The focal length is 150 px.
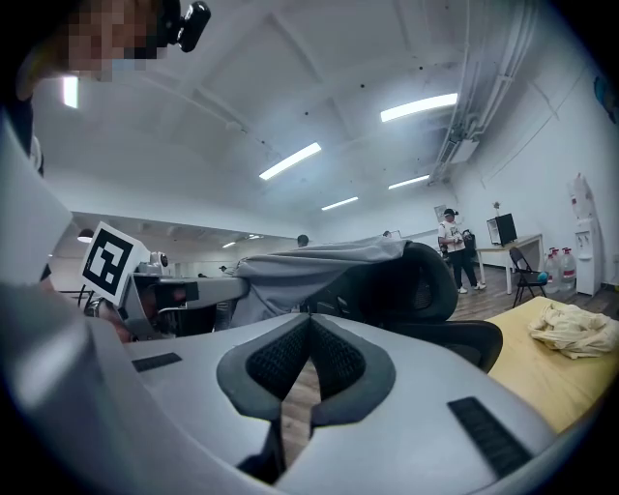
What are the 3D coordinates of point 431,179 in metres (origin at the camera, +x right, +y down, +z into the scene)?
(3.966, -2.118, 3.768)

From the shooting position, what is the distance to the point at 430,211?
420.8cm

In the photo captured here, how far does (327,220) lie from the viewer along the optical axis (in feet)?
20.115

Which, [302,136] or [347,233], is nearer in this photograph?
[302,136]

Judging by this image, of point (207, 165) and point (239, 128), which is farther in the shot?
point (207, 165)

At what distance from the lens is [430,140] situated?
8.499 ft

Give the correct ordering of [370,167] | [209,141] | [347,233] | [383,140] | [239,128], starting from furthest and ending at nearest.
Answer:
[347,233]
[370,167]
[383,140]
[209,141]
[239,128]

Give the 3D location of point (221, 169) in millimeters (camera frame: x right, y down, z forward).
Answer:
(-2261, -1867, 3116)

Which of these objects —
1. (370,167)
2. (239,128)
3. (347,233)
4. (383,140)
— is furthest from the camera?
(347,233)

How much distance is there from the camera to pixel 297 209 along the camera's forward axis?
232.51 inches

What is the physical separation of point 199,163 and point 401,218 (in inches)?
247.04

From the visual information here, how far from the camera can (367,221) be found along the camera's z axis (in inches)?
210.65

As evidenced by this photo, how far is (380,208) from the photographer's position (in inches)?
200.76

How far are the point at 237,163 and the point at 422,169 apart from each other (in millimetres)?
5382

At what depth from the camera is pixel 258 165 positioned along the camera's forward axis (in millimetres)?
3323

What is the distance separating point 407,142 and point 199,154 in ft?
15.915

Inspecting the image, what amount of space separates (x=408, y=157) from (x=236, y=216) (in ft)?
16.825

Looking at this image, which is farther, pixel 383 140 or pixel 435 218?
pixel 435 218

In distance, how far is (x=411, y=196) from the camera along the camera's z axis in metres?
4.526

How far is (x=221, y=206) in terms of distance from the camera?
133.58 inches

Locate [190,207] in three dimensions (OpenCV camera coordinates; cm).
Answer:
(-273.9, -82.6, 271.7)

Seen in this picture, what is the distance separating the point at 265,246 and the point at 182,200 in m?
4.046

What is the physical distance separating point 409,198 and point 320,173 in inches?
131.43
